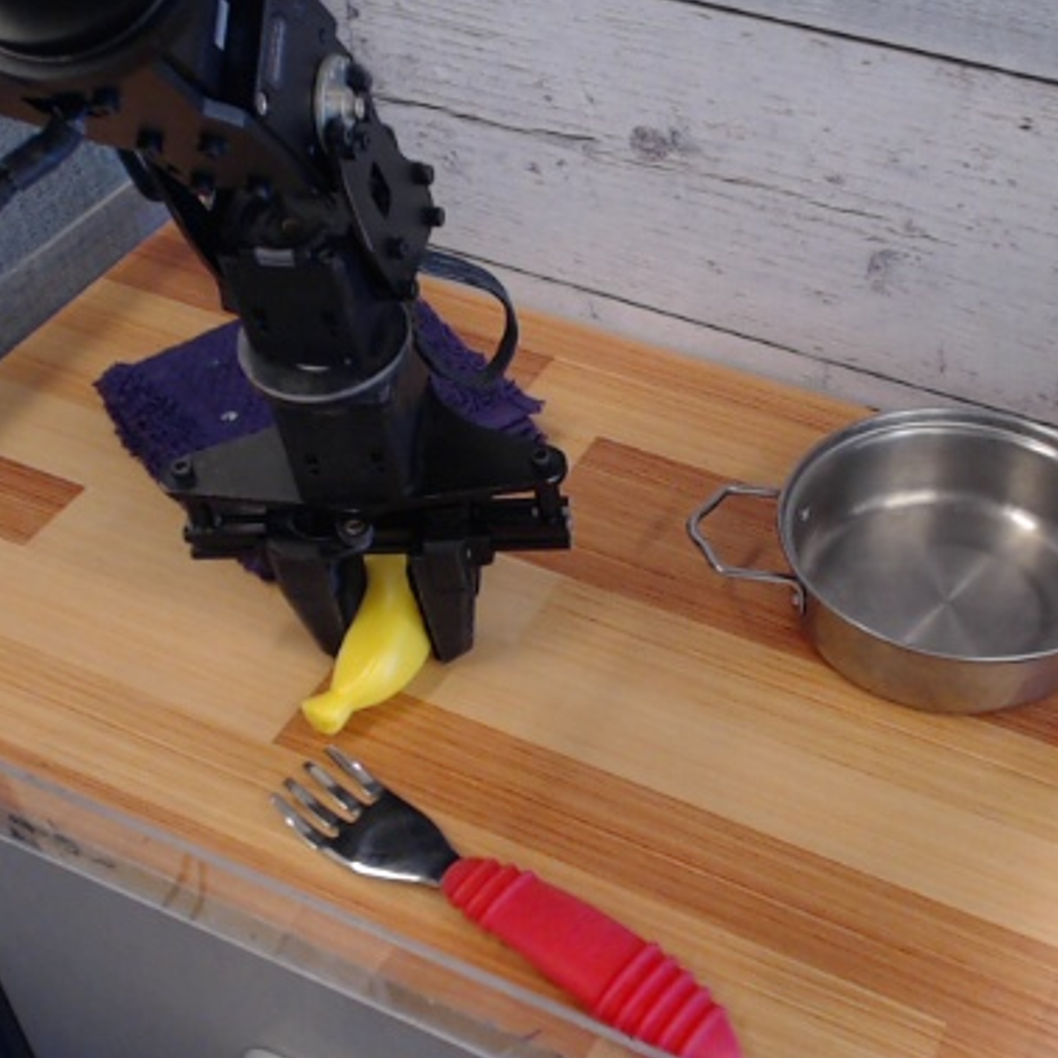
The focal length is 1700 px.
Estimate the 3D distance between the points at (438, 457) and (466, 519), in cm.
1.7
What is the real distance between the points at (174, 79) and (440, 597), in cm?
18.0
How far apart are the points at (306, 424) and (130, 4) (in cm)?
14.9
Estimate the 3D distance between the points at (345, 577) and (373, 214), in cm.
13.0
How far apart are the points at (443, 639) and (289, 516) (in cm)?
5.4
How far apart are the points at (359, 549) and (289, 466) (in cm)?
3.9
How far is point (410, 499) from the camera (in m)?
0.419
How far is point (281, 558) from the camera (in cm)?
43.4
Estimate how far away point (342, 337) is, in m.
0.376
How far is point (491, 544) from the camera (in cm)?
44.0
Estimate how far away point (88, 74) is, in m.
0.267
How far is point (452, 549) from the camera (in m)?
0.429
